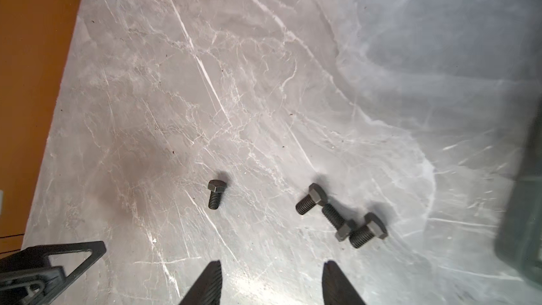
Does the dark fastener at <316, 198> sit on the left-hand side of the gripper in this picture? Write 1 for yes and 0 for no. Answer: 0
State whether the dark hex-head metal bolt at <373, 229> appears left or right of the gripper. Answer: right
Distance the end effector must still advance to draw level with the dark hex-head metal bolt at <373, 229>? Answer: roughly 8.4 cm
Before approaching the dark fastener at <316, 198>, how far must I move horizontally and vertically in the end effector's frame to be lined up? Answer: right by 4.7 cm; down by 5.4 cm
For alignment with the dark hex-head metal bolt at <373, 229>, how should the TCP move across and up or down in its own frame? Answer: right by 9.5 cm; down by 6.3 cm
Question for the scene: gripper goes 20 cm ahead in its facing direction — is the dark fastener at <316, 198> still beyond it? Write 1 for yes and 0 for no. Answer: 0
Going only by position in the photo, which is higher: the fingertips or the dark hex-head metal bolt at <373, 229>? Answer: the dark hex-head metal bolt at <373, 229>
